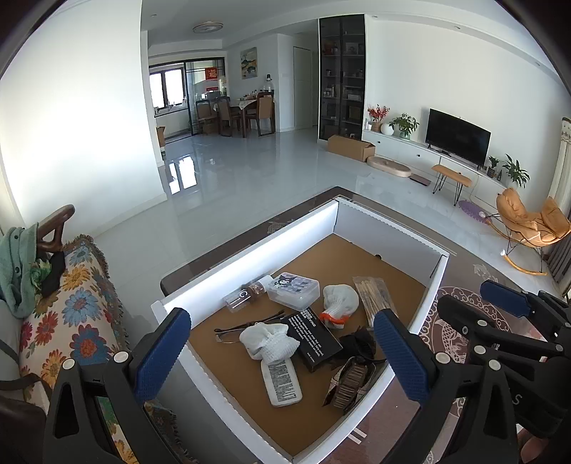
What is the distance between the camera and pixel (372,310)? No need to be exact.
~385 mm
Depth-wise, pixel (398,402) or pixel (356,242): which comes first?
pixel (398,402)
If I'm looking through this camera, how far away is pixel (248,148)? No need to be exact.
~3318 mm
What's the distance from my viewpoint to pixel (172,149)? No need to be exact.
~3739 mm
how about pixel (431,118), is it farther than 900 mm from the camera
Reply YES or NO.
YES
Can you estimate how far pixel (398,402) is from pixel (248,148)? No need to be exact.
~3654 mm
Say the depth of pixel (306,386). No need to be exact.
~295 mm
